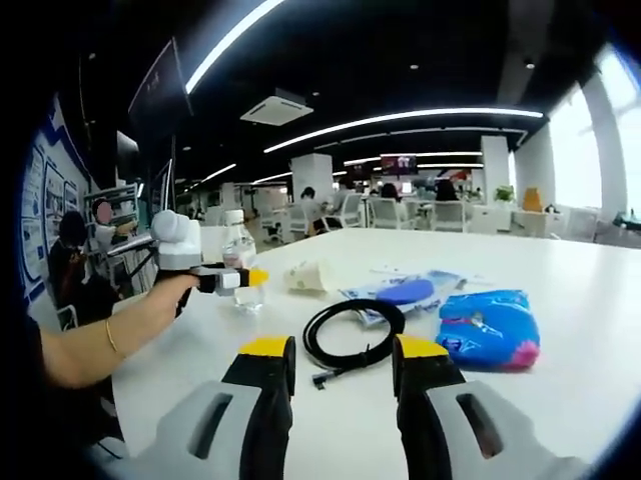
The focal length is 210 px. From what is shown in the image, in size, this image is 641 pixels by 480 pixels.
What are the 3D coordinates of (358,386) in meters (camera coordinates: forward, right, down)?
(0.183, 0.018, 0.148)

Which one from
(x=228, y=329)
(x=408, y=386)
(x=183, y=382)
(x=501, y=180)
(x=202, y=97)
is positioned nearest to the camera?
(x=408, y=386)

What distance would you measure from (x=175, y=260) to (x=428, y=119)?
4849 millimetres

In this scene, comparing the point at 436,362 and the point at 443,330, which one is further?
the point at 443,330

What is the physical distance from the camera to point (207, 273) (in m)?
0.242

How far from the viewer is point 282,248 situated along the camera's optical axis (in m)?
0.830

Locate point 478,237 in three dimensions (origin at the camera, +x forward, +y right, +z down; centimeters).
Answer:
(80.9, 61.7, -2.8)

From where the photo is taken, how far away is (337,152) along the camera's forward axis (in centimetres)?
531.5

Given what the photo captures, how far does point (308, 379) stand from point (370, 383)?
6.6cm

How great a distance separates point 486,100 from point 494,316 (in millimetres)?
4244

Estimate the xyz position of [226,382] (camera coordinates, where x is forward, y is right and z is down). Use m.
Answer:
(0.053, -0.039, 0.048)

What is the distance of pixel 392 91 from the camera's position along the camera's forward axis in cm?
280.1

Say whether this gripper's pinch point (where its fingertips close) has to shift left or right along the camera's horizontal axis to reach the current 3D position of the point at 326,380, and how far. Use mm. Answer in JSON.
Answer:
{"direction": "left", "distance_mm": 27}

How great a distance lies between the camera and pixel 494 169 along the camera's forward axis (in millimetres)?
3662

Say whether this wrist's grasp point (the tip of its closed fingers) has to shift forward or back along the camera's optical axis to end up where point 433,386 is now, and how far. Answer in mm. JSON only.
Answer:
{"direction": "back", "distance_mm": 67}

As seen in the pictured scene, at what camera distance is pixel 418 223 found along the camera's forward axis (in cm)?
298.0

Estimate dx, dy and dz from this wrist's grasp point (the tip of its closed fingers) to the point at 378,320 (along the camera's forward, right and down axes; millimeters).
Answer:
(152, 41, 52)

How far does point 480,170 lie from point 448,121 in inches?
58.09

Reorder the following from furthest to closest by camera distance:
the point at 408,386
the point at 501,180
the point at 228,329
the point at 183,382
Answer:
the point at 501,180, the point at 228,329, the point at 183,382, the point at 408,386

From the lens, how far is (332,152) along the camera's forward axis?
5.329m

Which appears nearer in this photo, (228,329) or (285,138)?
(228,329)

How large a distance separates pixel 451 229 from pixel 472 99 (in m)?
2.607

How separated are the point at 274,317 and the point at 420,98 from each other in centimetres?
403.6

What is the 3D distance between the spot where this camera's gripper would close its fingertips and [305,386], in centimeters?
12.2

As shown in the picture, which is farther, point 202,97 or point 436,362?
point 202,97

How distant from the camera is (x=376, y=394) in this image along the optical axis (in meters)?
0.170

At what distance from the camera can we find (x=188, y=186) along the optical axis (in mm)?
4358
